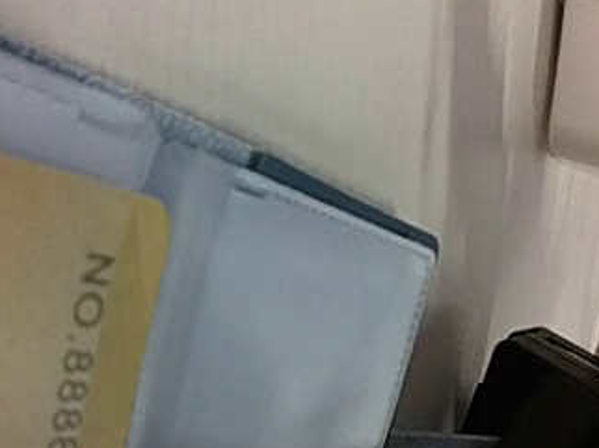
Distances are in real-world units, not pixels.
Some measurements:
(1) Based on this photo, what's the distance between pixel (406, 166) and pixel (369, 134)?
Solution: about 17 mm
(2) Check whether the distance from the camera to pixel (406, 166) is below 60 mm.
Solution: no
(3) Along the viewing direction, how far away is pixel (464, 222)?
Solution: about 157 mm
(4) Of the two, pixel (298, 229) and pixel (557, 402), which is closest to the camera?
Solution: pixel (298, 229)
